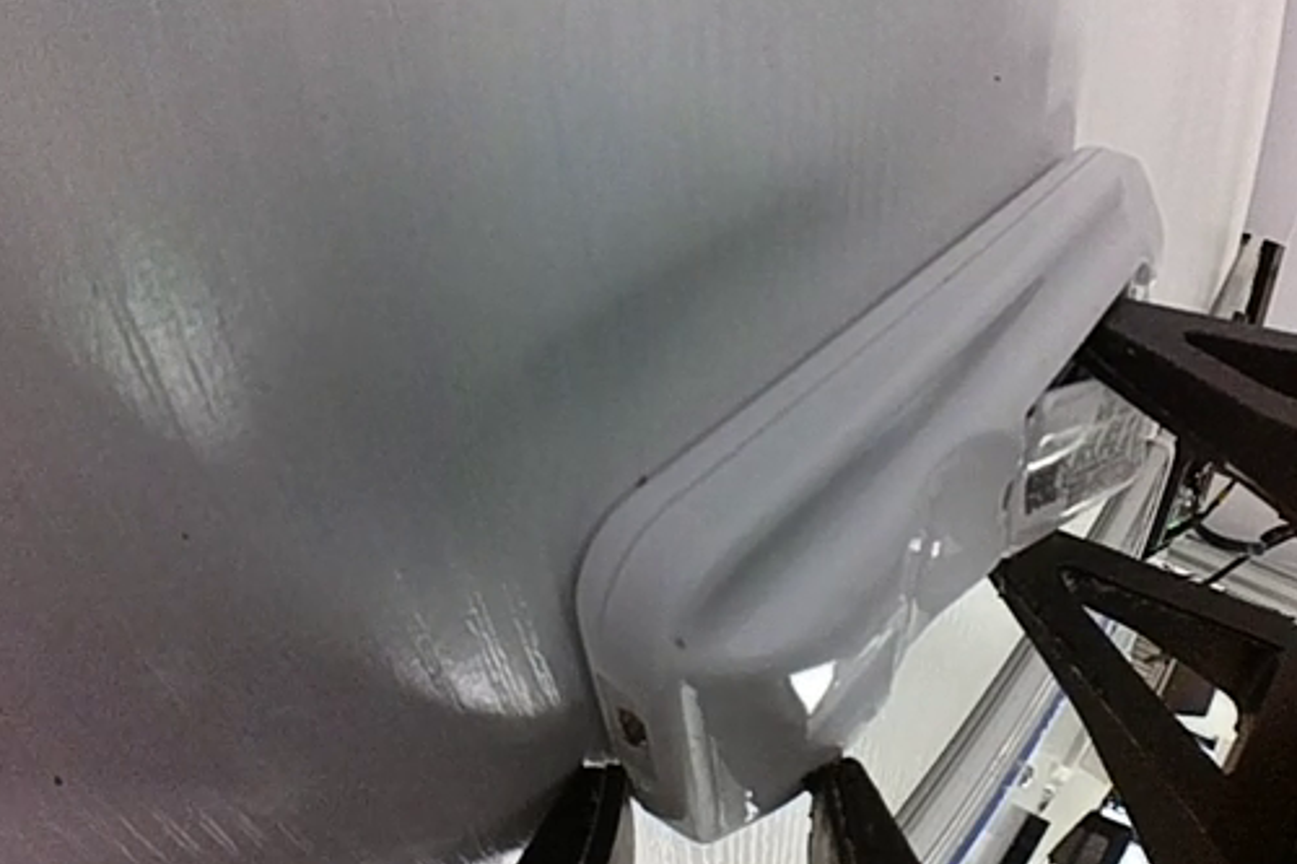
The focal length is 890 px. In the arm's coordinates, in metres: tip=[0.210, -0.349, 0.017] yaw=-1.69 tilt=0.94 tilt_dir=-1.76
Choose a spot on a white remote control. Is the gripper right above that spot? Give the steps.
White remote control: at (872, 442)
Where the gripper would land: (715, 805)
Offset right in the image ≈ 0.025 m
Offset up in the image ≈ 0.039 m
Image right, in the arm's axes = (cos(yaw), sin(yaw)) = (cos(-1.69), sin(-1.69)) = (-0.119, -0.993)
Image up, in the arm's axes = (-sin(yaw), cos(yaw)) = (0.993, -0.119)
Move = offset right × image right + offset up × image up = 0.025 × (-0.119, -0.993) + 0.039 × (0.993, -0.119) = (0.036, -0.029) m
Target = tip + move = (0.210, -0.349) + (0.036, -0.029) = (0.246, -0.378) m
Distance to move = √(0.036² + (-0.029)²) = 0.046 m
Lined up (within 0.02 m)? 0.046 ≥ 0.02, so no
